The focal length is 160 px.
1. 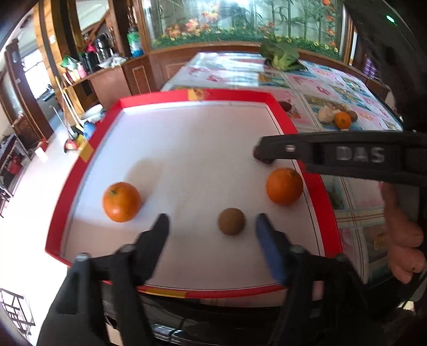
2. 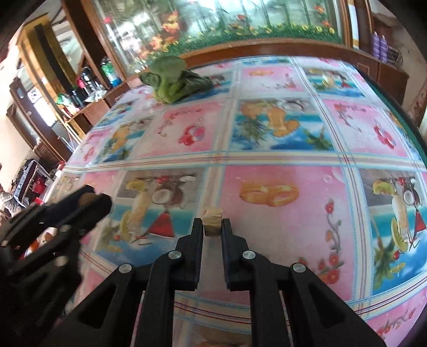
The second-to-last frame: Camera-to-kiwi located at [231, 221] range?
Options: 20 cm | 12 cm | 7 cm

12 cm

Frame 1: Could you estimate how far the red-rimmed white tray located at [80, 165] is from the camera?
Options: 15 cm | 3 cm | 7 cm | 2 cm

15 cm

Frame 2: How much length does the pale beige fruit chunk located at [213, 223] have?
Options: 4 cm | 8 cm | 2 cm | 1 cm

2 cm

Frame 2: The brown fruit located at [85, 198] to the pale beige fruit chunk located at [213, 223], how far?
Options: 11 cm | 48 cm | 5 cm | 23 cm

11 cm

